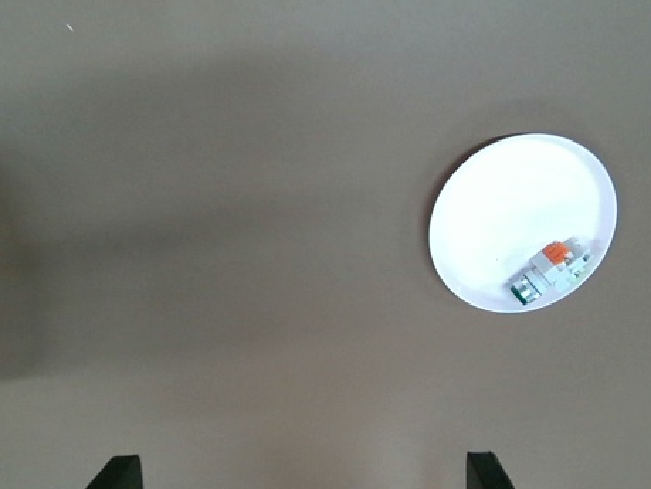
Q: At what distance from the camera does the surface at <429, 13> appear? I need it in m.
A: Somewhere near 0.47 m.
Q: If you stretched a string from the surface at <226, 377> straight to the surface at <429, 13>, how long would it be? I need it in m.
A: It's about 0.42 m.
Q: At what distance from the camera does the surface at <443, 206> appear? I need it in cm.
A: Close to 53 cm.
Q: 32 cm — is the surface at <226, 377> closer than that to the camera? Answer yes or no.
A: no
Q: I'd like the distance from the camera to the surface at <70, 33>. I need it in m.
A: 0.47 m from the camera.
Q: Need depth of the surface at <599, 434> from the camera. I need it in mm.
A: Approximately 648 mm.
